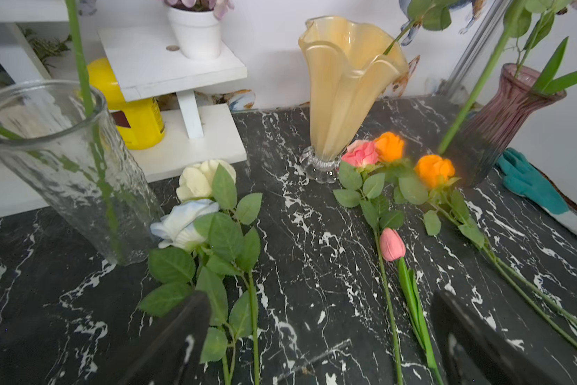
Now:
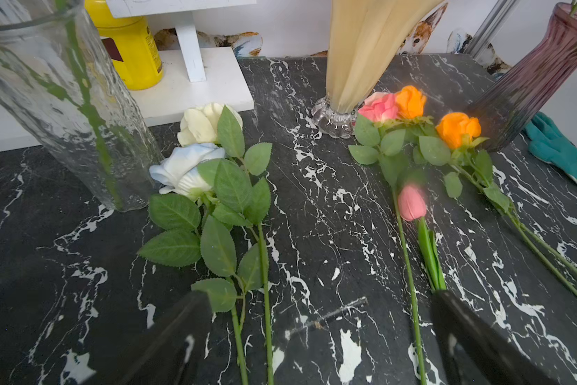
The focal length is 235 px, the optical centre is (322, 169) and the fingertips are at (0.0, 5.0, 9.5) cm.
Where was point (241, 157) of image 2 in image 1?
[234, 208]
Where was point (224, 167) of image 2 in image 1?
[217, 220]
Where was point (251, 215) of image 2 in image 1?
[242, 263]
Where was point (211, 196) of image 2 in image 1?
[205, 247]
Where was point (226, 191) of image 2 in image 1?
[219, 242]
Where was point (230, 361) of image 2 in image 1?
out of view
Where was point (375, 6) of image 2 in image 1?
[344, 84]
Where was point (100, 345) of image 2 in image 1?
out of view
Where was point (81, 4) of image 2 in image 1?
[104, 108]
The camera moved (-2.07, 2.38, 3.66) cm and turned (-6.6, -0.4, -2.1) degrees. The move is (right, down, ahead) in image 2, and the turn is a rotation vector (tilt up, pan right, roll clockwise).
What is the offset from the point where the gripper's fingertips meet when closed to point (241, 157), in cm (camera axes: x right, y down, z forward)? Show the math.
In image 1: (234, 208)
Lens distortion: small, but non-square pixels can throw off triangulation
Estimated depth ≈ 30.2 cm
Right of the camera = (x - centre x) · depth / focal length = (241 - 322) · 30.2 / 235 = -10.4 cm
Down from the camera = (y - centre y) · depth / focal length = (157 - 169) · 30.2 / 235 = -1.5 cm
Offset = (right, down, depth) - fingertips = (-10.4, -1.5, 30.2) - (0.0, 5.0, 9.5) = (-10.4, -6.5, 20.7) cm
If I closed now, would that point be between the fingertips? no
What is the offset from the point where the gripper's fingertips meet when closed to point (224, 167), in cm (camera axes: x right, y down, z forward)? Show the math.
In image 1: (217, 220)
Lens distortion: small, but non-square pixels can throw off triangulation
Estimated depth ≈ 27.9 cm
Right of the camera = (x - centre x) · depth / focal length = (224 - 322) · 27.9 / 235 = -11.6 cm
Down from the camera = (y - centre y) · depth / focal length = (167 - 169) · 27.9 / 235 = -0.2 cm
Offset = (right, down, depth) - fingertips = (-11.6, -0.2, 27.9) - (0.0, 5.0, 9.5) = (-11.6, -5.2, 18.4) cm
If I closed now, would that point be between the fingertips? no
